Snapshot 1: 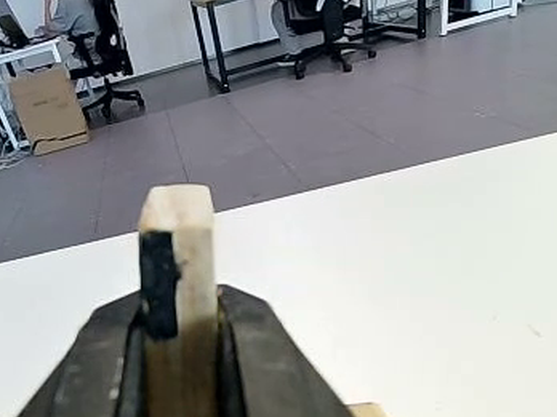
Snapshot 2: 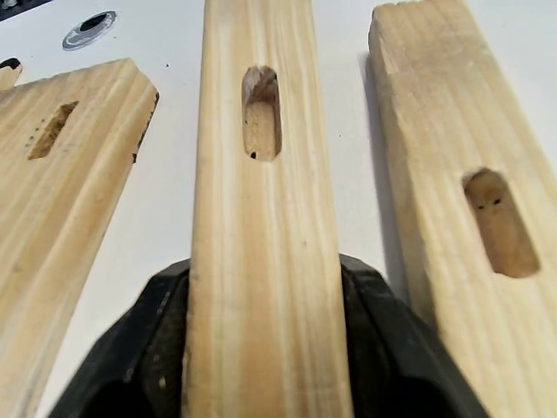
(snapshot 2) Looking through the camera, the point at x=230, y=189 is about 8.2 cm away.
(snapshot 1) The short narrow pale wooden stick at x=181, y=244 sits 7.4 cm from the camera.
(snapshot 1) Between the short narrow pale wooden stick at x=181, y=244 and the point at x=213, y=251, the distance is 0.5 cm.
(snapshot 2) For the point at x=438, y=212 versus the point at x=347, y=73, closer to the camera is the point at x=438, y=212.
